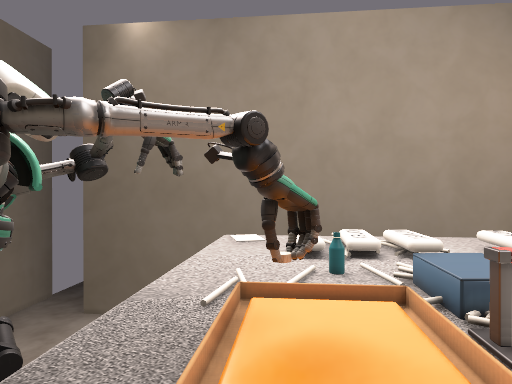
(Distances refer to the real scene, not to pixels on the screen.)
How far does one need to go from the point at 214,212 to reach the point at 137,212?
2.021 ft

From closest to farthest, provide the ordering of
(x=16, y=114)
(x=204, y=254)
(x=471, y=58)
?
(x=16, y=114)
(x=204, y=254)
(x=471, y=58)

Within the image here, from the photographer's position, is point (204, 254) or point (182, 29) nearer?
point (204, 254)

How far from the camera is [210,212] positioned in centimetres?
266.4

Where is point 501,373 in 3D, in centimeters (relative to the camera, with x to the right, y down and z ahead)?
(29.0, 21.4, 40.9)

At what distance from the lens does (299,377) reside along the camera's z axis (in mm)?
431

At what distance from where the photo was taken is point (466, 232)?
2474 millimetres

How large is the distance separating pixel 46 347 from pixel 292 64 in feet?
8.31

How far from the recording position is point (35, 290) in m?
3.01

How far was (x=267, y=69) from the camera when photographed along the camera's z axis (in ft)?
8.58

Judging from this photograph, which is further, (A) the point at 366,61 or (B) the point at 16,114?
(A) the point at 366,61

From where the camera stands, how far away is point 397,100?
2519 mm

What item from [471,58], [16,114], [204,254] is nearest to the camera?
[16,114]

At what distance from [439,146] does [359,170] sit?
58.5 cm

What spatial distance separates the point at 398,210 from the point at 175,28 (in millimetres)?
2180

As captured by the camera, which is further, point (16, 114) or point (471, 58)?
point (471, 58)

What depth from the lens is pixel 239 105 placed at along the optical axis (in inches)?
103.86

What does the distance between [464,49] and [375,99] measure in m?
0.70

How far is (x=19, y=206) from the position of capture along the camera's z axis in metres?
2.84

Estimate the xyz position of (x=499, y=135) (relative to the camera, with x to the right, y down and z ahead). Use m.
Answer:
(1.721, -0.399, 2.449)

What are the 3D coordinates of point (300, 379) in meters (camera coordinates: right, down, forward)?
(0.055, 0.231, 0.427)

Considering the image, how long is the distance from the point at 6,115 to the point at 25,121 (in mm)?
17

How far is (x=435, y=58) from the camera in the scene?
249.1 centimetres
